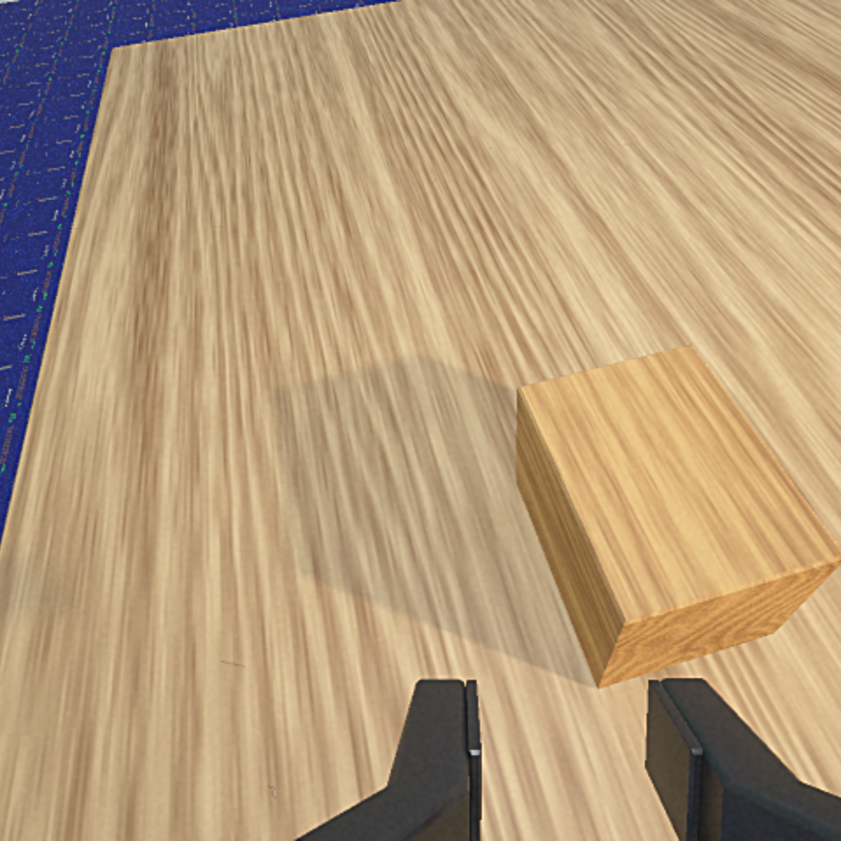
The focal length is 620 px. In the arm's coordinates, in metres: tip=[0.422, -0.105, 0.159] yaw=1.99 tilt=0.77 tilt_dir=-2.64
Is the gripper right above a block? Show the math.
Block: at (663, 514)
Spot straight below the gripper: (538, 804)
Offset right in the image ≈ 0.033 m
Offset up in the image ≈ 0.054 m
Image right, in the arm's axes = (cos(yaw), sin(yaw)) = (cos(1.99), sin(1.99)) = (-0.407, 0.913)
Image up, in the arm's axes = (-sin(yaw), cos(yaw)) = (-0.913, -0.407)
Move = offset right × image right + offset up × image up = 0.033 × (-0.407, 0.913) + 0.054 × (-0.913, -0.407) = (-0.063, 0.008) m
New position = tip + move = (0.422, -0.105) + (-0.063, 0.008) = (0.359, -0.097) m
Distance to move = √((-0.063)² + 0.008²) = 0.064 m
Lined up (within 0.02 m)? 0.064 ≥ 0.02, so no
